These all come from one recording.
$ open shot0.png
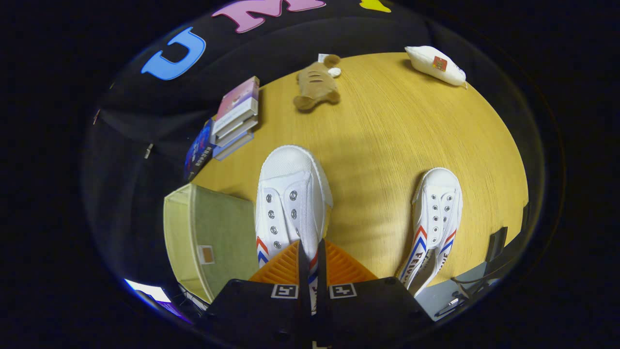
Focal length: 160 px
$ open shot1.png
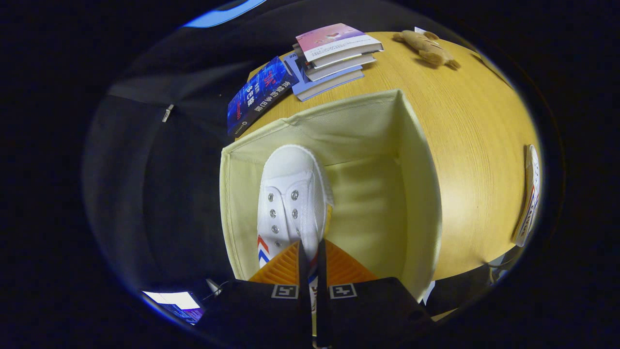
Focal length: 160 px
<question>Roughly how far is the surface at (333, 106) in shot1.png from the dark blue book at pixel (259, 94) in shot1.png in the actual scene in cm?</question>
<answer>33.2 centimeters.</answer>
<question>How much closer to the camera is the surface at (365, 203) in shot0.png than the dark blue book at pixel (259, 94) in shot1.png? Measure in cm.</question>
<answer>6.0 centimeters.</answer>
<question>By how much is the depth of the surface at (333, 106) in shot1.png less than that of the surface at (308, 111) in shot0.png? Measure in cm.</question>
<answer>28.8 centimeters.</answer>
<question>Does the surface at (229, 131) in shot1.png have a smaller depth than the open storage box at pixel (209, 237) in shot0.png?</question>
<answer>No.</answer>
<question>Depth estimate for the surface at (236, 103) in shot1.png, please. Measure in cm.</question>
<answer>42.8 centimeters.</answer>
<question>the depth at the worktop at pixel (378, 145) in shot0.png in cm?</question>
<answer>29.4 centimeters.</answer>
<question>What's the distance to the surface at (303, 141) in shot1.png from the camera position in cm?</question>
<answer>17.2 centimeters.</answer>
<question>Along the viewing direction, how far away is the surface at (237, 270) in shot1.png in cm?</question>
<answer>15.3 centimeters.</answer>
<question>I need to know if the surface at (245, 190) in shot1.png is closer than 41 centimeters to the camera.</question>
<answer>Yes.</answer>
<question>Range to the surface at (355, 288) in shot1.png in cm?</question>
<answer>6.2 centimeters.</answer>
